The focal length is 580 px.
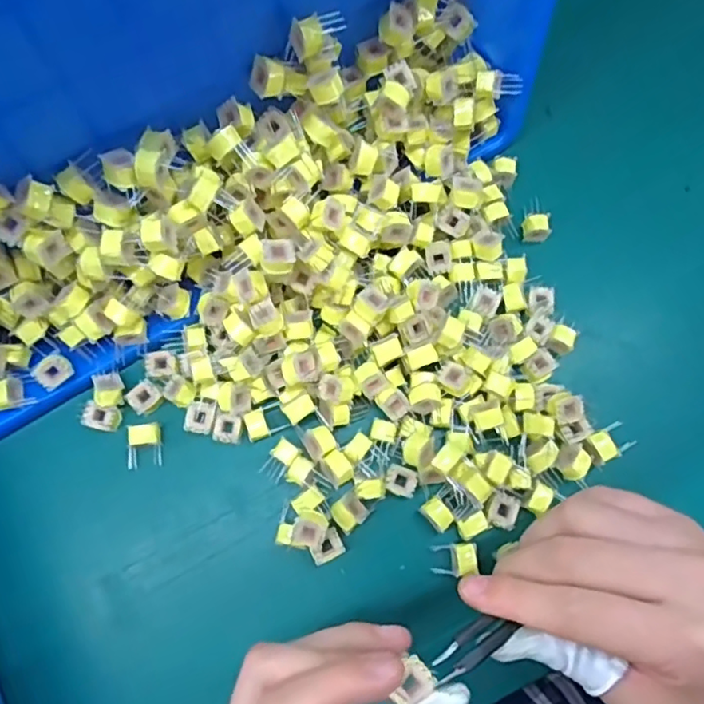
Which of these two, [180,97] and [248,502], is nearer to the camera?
[180,97]

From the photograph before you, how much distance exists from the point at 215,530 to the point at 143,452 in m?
0.057

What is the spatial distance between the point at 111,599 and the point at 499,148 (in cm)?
33.3

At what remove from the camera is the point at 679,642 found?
0.193 m

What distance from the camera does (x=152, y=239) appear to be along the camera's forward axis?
0.260m

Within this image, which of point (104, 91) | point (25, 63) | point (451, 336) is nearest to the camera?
point (25, 63)

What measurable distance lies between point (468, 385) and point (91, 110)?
0.727ft

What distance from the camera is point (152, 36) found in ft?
0.788

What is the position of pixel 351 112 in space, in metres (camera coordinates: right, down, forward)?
(0.000, -0.133, 0.319)

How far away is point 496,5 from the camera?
29.7cm

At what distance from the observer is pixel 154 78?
256mm

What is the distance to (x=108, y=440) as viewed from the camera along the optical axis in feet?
1.013

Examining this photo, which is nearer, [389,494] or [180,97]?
[180,97]

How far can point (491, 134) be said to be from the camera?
0.347 meters

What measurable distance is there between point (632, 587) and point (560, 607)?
0.027 meters

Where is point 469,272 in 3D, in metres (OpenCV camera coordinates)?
(0.067, -0.045, 0.327)

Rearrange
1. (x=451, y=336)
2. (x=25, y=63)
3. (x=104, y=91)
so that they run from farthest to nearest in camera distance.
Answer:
(x=451, y=336) > (x=104, y=91) > (x=25, y=63)

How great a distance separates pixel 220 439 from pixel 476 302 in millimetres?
155

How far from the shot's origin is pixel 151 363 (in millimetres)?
313

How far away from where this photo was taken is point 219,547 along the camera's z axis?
30.0 cm

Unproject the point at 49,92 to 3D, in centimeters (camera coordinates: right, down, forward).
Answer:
(-12.4, -10.6, 23.7)

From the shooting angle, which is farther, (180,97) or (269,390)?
(269,390)

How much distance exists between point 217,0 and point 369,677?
27.2 cm
